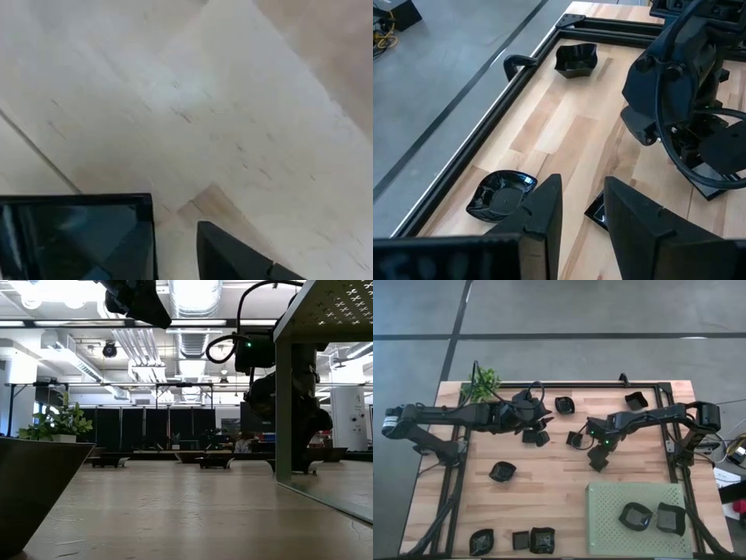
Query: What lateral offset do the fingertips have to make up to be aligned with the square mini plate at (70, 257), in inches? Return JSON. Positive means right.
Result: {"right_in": -1.7}
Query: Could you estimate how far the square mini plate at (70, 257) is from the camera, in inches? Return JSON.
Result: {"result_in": 5.4}
